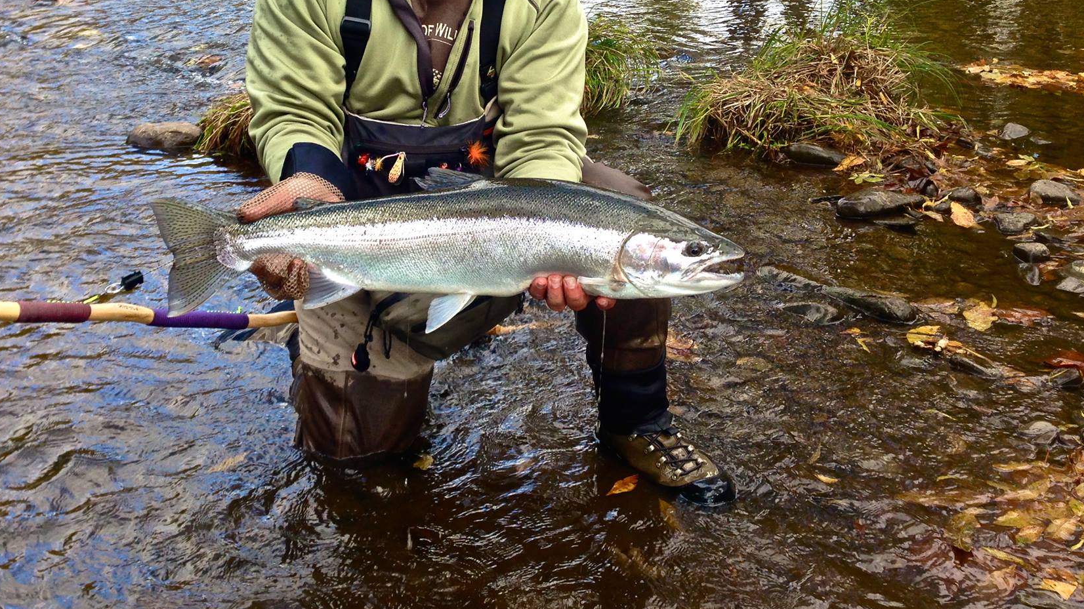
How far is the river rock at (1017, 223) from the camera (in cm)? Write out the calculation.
Opposite edges: (993, 220), (1037, 220)
True size: about 23.3 cm
Size in the image = 1037 - 993 = 44 px
Focal length: about 980 px
Depth = focal length * true size / size in the image = 980 * 23.3 / 44 = 519.0 cm
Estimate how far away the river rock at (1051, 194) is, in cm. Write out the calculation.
Opposite edges: (1028, 191), (1080, 198)
True size: about 28.9 cm
Size in the image = sqrt((1080 - 1028)^2 + (198 - 191)^2) = 52 px
Depth = focal length * true size / size in the image = 980 * 28.9 / 52 = 544.7 cm
